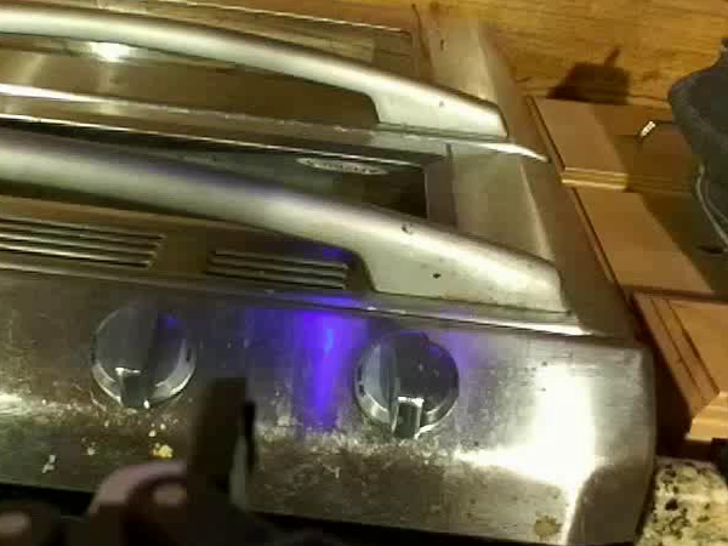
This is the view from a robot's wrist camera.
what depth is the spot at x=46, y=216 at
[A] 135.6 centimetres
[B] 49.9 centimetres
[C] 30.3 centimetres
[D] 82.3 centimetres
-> B
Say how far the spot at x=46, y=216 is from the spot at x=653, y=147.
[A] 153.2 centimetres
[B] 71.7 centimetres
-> B
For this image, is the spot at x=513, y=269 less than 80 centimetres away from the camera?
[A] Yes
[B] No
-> A
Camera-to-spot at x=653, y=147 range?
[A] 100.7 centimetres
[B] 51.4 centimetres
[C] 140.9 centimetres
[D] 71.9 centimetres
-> A
